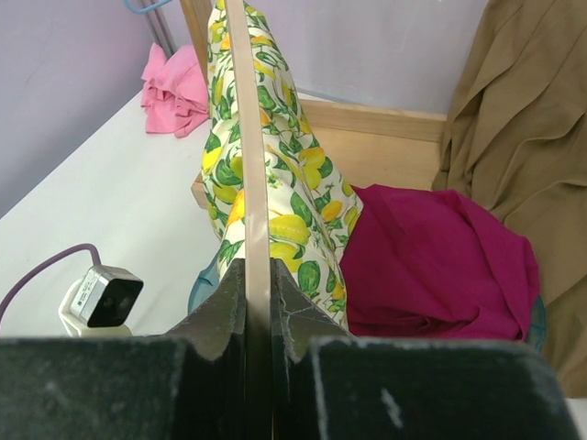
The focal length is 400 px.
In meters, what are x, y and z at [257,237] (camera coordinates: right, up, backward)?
(-0.011, -0.005, -0.113)

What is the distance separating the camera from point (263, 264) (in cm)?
11.1

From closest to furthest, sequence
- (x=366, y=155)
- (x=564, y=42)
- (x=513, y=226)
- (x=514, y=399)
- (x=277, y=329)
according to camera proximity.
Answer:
1. (x=514, y=399)
2. (x=277, y=329)
3. (x=564, y=42)
4. (x=513, y=226)
5. (x=366, y=155)

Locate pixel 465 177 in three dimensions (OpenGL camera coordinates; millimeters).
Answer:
(236, 59, -565)

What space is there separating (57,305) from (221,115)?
1.738 ft

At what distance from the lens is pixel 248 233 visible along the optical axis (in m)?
0.11

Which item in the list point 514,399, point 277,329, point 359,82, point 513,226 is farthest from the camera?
point 359,82

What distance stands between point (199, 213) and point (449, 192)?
0.38 m

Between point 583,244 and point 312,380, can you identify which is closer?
point 312,380

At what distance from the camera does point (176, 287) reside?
1.893ft

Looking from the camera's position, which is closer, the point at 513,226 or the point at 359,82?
the point at 513,226

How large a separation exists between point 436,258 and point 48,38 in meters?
0.77

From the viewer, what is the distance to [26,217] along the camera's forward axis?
0.69 meters

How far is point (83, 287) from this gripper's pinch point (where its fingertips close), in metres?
0.21

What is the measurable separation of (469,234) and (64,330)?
22.02 inches

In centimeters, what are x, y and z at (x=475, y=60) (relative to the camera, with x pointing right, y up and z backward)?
(23.3, 20.5, -52.7)

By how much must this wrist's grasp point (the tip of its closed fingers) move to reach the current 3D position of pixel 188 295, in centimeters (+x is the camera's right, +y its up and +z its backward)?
(-14.1, -9.3, -41.9)

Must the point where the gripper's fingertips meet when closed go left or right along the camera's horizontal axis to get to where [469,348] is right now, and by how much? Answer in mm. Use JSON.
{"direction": "right", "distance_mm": 28}

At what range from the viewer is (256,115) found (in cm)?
13.0

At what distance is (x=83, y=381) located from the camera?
0.03 meters

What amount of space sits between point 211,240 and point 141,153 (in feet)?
0.89

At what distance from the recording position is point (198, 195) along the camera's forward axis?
2.040ft

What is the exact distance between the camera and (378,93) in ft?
2.44

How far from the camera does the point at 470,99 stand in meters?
0.53

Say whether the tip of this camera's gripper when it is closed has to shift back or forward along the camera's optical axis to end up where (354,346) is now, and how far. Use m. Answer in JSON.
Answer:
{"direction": "back", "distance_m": 0.114}

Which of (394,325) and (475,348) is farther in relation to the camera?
(394,325)

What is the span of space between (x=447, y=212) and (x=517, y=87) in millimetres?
169
